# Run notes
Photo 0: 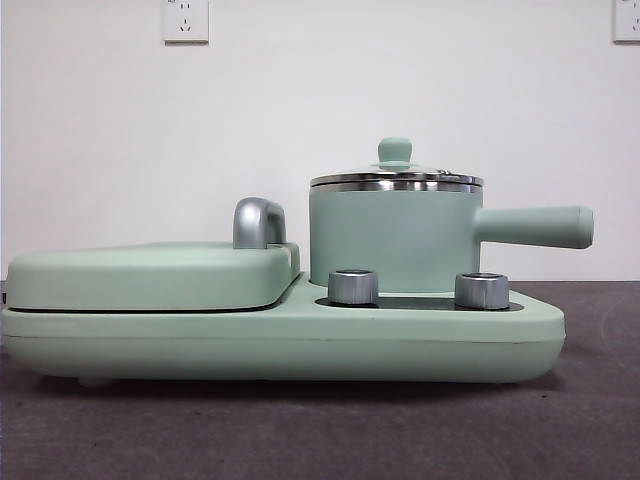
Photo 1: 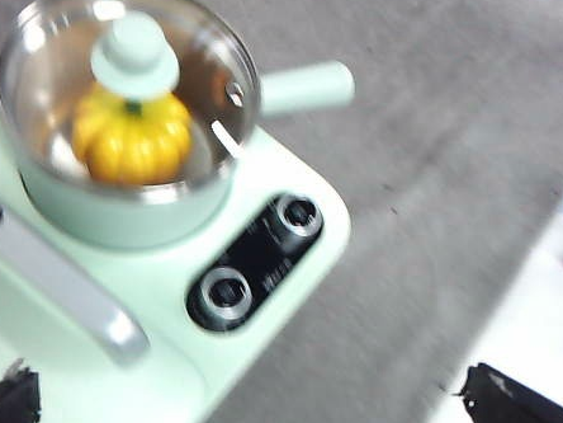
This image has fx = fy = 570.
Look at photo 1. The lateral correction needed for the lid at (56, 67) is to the left.
